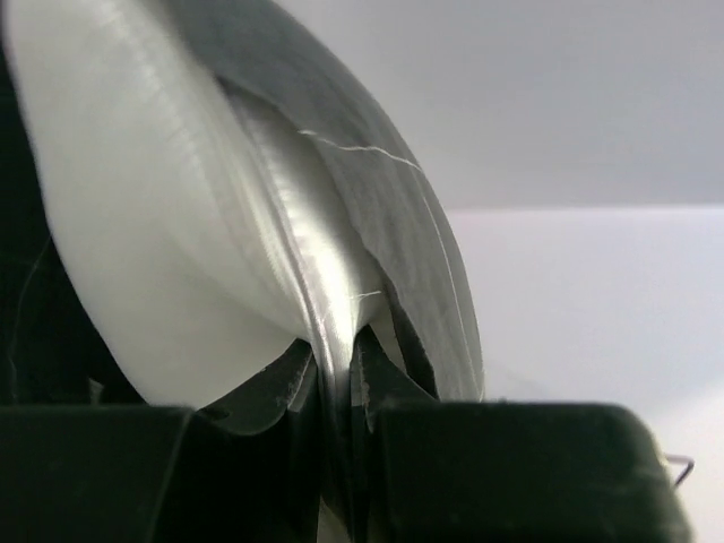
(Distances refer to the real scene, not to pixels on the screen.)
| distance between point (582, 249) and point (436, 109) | 51 cm. |
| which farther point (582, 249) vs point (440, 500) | Point (582, 249). |
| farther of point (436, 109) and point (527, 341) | Point (527, 341). |
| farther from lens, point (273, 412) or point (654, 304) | Point (654, 304). |
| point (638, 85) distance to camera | 59 cm. |
